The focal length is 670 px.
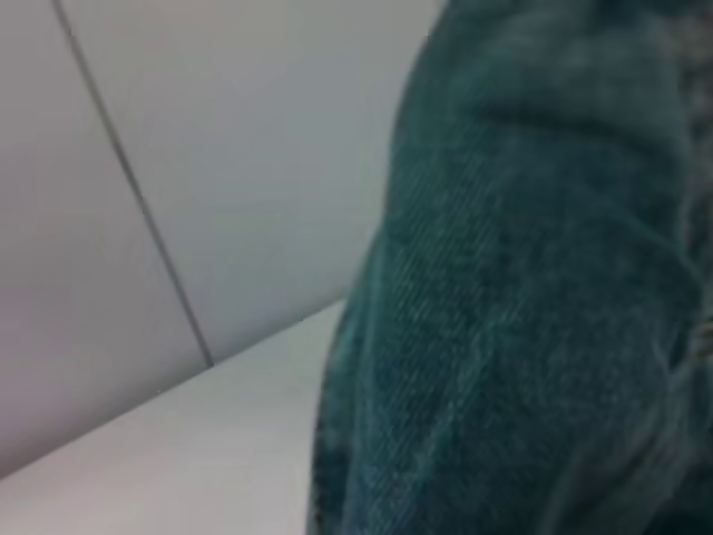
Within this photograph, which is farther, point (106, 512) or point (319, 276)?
point (319, 276)

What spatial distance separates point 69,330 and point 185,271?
0.108m

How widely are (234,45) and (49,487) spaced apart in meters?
0.399

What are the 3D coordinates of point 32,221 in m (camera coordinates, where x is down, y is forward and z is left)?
(-0.038, 0.540, 0.262)

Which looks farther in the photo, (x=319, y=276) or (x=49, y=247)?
(x=319, y=276)

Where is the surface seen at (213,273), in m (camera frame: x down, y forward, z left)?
(0.004, 0.633, 0.141)

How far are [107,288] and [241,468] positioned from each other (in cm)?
21.4

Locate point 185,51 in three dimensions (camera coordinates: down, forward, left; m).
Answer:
(-0.188, 0.588, 0.154)

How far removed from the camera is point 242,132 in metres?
0.626

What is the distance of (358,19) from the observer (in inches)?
26.60

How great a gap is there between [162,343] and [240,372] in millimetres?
75

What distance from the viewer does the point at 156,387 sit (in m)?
0.623

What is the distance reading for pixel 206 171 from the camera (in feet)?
2.010

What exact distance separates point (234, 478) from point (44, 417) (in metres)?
0.217

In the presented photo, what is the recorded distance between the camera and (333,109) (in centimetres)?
67.5

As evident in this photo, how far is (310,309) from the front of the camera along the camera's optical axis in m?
0.702

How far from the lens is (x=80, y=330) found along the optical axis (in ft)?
1.888

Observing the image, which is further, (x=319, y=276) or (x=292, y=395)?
(x=319, y=276)

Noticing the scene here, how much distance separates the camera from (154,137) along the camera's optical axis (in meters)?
0.583

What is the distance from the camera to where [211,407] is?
1.878 ft

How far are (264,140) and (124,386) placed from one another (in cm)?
25.8
